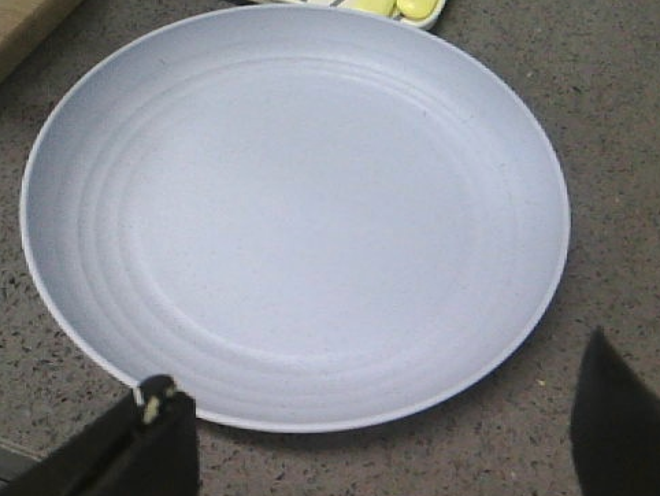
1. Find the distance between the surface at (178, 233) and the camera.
It's about 0.304 m away.
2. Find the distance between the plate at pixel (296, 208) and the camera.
It's about 0.314 m away.
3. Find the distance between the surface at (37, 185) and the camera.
It's about 0.284 m away.
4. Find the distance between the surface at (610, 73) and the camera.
It's about 0.382 m away.
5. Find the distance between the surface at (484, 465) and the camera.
It's about 0.252 m away.
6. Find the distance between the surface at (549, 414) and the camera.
It's about 0.265 m away.
